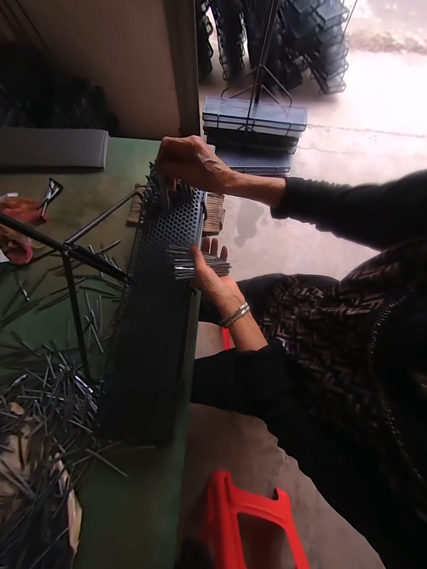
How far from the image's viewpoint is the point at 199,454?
0.869m

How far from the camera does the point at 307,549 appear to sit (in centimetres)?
88.7

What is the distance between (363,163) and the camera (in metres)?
1.356

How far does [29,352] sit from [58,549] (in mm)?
363

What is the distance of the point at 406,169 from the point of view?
1325 millimetres

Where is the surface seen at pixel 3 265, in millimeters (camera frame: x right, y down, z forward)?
(-533, -48, 467)

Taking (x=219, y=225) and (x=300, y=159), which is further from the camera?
(x=300, y=159)

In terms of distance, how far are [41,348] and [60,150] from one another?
1.921 feet

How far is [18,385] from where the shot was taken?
16.22 inches

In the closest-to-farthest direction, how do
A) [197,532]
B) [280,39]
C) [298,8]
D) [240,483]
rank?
[197,532]
[240,483]
[298,8]
[280,39]

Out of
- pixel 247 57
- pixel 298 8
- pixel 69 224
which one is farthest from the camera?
pixel 247 57

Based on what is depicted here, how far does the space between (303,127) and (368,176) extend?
0.677 meters

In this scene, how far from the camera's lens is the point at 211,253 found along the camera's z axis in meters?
0.399

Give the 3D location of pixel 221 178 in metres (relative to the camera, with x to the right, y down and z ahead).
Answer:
(0.014, -0.177, 0.308)

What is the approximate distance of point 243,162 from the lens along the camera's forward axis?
1.184m

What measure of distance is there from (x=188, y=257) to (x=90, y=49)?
1.482m

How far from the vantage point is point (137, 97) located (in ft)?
4.043

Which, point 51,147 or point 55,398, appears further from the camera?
point 51,147

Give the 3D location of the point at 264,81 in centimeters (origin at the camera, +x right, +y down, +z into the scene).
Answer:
(29.4, -116.6, 105.8)

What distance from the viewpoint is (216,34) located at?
56.51 inches

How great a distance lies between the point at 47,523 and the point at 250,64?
2868mm

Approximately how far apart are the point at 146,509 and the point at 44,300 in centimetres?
52.5

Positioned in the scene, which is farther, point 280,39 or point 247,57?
point 247,57
